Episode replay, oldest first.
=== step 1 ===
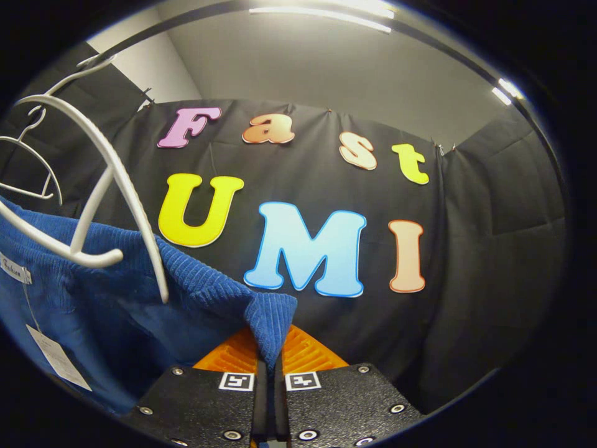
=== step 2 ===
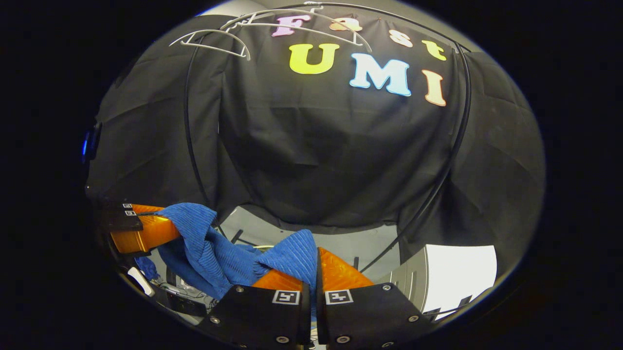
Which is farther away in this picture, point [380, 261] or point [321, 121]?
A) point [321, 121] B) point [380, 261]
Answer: B)
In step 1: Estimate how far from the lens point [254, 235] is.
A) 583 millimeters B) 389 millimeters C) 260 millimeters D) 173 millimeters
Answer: A)
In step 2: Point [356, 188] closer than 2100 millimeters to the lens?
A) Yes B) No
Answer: A)
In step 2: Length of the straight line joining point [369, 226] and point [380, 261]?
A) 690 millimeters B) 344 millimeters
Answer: B)
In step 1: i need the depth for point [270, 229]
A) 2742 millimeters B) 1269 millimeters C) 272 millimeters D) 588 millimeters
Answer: D)
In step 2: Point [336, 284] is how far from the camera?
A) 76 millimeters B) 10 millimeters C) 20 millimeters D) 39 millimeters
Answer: A)
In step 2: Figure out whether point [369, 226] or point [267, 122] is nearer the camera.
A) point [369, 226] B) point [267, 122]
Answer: B)
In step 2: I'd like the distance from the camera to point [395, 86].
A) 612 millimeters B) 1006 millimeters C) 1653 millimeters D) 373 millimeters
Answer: A)
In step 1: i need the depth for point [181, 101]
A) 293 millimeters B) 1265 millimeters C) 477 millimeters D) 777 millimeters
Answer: D)
